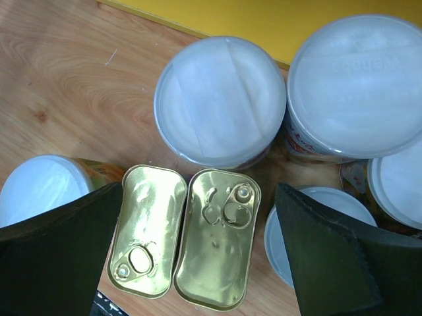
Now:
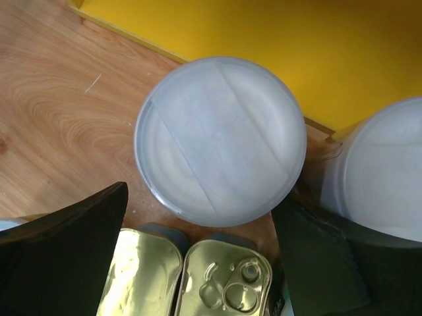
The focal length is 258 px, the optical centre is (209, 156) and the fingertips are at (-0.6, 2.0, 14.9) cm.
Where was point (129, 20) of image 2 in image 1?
out of view
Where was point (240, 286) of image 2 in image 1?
[235, 205]
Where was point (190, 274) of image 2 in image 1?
[194, 199]
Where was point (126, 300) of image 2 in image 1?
[146, 222]
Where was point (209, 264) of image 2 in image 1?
[209, 189]
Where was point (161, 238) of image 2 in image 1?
[170, 170]
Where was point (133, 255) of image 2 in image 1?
[148, 187]
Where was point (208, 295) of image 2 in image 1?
[209, 214]
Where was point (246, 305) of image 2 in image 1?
[240, 220]
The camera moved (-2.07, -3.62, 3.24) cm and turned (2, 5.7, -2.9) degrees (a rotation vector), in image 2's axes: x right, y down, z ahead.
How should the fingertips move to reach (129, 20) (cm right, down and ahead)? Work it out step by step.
In image 1: out of view, so can't triangulate
Depth by eye ~ 22.7 cm
Right of the camera = (x - centre x) * depth / focal length = (129 - 209) * 22.7 / 258 = -7.0 cm
Down from the camera = (y - centre y) * depth / focal length = (20 - 156) * 22.7 / 258 = -12.0 cm
From the fingertips = (right, down, depth) - fingertips = (-7.0, -12.0, 22.7) - (-0.6, 2.0, 14.9) = (-6.4, -14.0, 7.8) cm
Between the fingers? no
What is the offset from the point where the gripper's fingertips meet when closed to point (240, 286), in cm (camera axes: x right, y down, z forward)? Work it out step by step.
In image 1: (235, 205)
Lens distortion: small
Corrected for the turn = (235, 205) rotated by (-2, -5.7, 2.9) degrees = (207, 215)
Shift in y = 215 - 286 = -71 px
Pixels from centre = 215 - 156 = 59 px
Depth = (focal length * move down - pixels from centre * move ahead) / shift = (258 * (-3.62) - 59 * 3.24) / (-71) = (-933.96 - 191.16) / (-71) = -1125.12 / (-71) = 15.8 cm
Right of the camera = (x - centre x) * depth / focal length = (240 - 209) * 15.8 / 258 = 1.9 cm
Down from the camera = (y - centre y) * depth / focal length = (286 - 156) * 15.8 / 258 = 8.0 cm
From the fingertips = (right, down, depth) - fingertips = (1.9, 8.0, 15.8) - (-0.6, 2.0, 14.9) = (2.5, 6.0, 0.9) cm
Between the fingers? no
